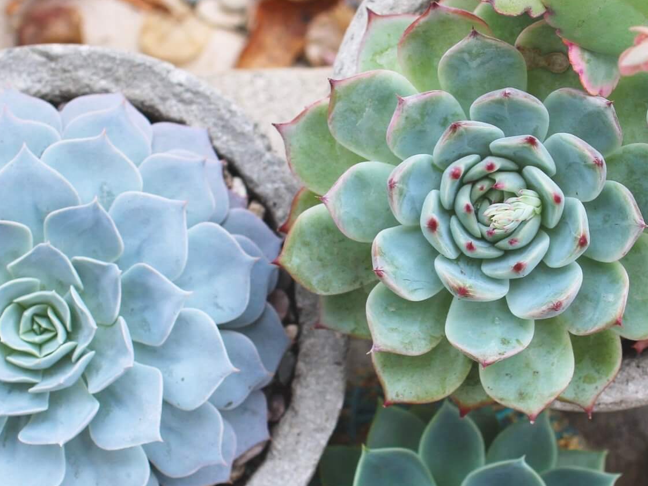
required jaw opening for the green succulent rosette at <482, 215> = 11.8 cm
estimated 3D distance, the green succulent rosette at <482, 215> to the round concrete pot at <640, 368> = 9.3 cm
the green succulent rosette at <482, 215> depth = 38.0 cm
